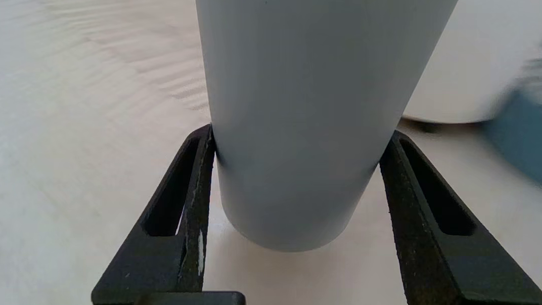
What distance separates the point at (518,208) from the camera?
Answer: 23.4 centimeters.
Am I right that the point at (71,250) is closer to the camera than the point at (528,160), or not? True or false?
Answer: True.
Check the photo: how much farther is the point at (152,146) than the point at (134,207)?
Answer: 3.9 centimeters.
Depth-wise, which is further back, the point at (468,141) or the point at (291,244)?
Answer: The point at (468,141).
